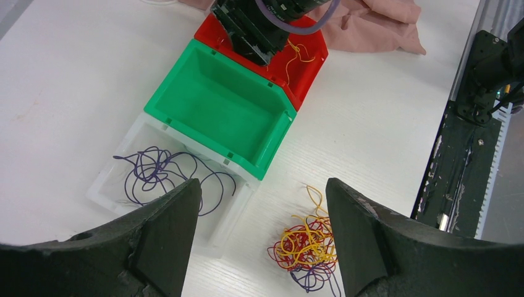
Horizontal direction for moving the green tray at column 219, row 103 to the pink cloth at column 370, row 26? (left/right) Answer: right
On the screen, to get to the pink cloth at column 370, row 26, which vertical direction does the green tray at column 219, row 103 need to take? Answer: up
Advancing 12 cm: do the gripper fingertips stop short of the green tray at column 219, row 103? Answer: yes
